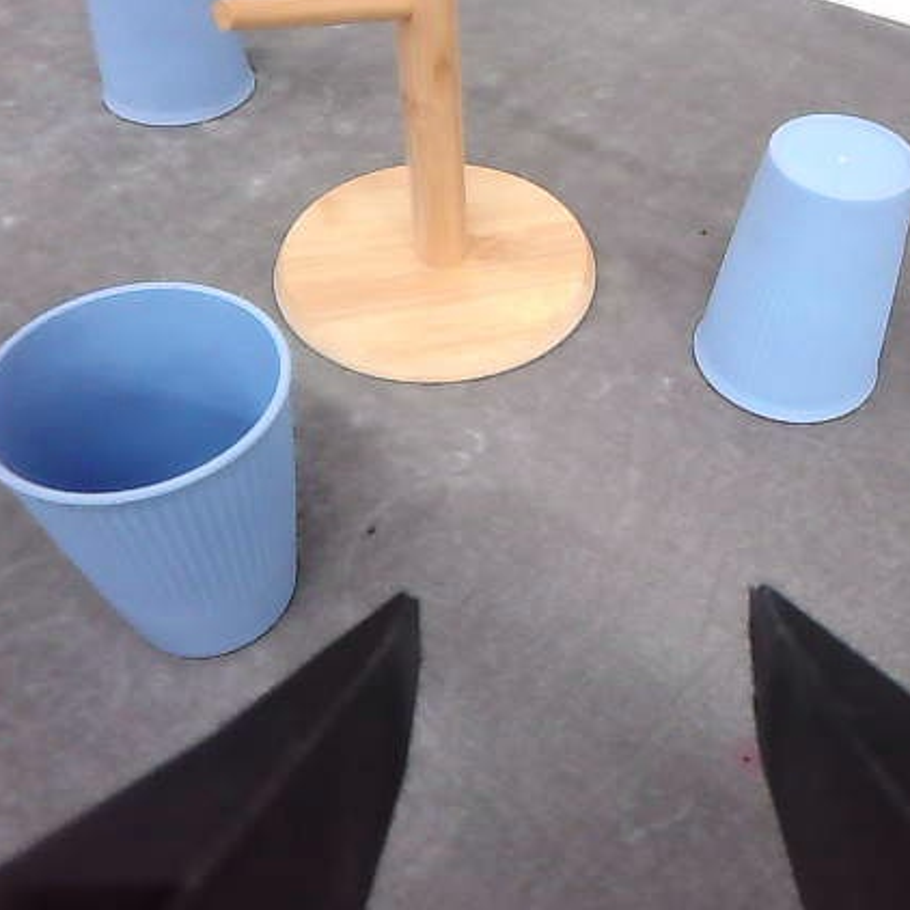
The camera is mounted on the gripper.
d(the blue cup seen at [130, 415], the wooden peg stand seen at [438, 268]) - 166 millimetres
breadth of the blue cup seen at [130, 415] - 113 millimetres
